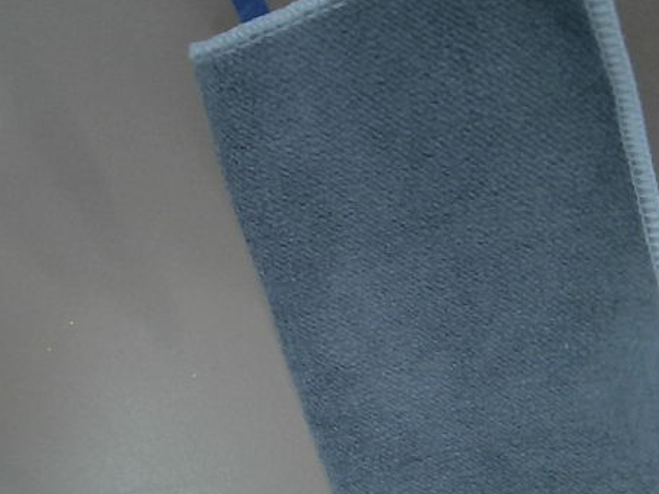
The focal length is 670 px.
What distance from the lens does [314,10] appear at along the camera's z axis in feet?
0.663

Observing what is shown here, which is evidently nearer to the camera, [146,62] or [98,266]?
[146,62]

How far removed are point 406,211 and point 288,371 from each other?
0.078 m

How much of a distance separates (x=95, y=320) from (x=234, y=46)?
12.3 cm

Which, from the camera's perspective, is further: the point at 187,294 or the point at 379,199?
the point at 187,294

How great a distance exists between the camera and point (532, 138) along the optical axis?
0.200 metres

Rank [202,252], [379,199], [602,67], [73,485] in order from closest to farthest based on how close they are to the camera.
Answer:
[602,67], [379,199], [202,252], [73,485]

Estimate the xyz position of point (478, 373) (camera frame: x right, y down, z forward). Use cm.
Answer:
(4.9, 4.2, 22.6)

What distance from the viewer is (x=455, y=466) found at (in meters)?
0.240

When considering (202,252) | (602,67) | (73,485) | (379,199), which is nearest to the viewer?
(602,67)

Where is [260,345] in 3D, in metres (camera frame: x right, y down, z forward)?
(-0.026, 0.037, 0.249)

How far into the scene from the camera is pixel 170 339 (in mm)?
257

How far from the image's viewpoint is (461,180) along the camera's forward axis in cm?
20.8

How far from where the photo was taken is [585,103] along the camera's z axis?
0.195m

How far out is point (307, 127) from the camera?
0.699 feet

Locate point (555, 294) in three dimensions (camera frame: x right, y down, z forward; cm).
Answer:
(7.0, 1.5, 21.3)

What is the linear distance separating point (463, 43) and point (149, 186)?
0.376ft

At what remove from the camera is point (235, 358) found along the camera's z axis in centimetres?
25.4

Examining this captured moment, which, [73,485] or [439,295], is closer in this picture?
[439,295]

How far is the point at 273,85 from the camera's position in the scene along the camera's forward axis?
21.1cm

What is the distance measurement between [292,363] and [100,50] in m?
0.127

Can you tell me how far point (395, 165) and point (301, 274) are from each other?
49 mm
